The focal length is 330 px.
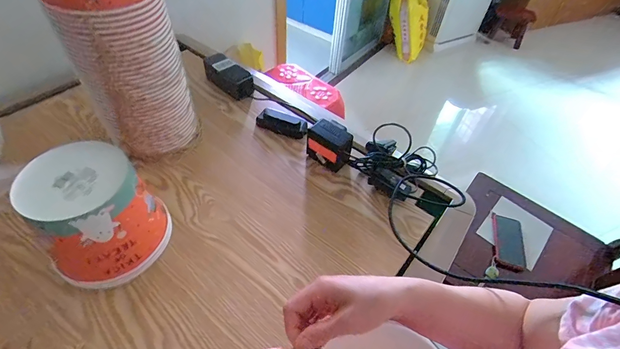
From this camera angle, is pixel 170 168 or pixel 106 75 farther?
pixel 170 168

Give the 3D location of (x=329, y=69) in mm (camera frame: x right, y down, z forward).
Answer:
(135, -736, 2342)

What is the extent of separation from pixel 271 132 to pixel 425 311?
475 millimetres

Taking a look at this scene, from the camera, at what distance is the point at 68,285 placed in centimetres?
46.9

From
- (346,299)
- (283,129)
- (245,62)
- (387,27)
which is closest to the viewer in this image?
(346,299)

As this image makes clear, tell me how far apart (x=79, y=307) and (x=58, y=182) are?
0.176m

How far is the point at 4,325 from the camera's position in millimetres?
431

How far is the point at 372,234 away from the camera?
56.3cm

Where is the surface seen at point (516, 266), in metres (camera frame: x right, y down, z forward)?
(0.577, 0.256, 0.928)

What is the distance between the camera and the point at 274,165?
65.0cm

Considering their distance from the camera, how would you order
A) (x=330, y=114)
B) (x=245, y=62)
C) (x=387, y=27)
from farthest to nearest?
(x=387, y=27)
(x=245, y=62)
(x=330, y=114)

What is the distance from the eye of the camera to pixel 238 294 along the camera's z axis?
0.482 metres

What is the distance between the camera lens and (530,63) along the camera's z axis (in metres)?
2.334

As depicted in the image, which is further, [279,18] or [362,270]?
[279,18]

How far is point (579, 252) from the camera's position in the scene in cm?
95.8

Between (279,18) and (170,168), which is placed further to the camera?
(279,18)

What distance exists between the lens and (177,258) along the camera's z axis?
51.0cm

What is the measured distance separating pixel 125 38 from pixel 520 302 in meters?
0.628

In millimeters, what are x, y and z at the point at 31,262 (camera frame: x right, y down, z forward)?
(-410, 130, 491)

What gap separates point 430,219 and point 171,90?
20.00 inches

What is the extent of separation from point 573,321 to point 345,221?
32.8 centimetres

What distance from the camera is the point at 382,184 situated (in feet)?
2.010

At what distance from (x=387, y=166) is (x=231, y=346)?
40.0cm
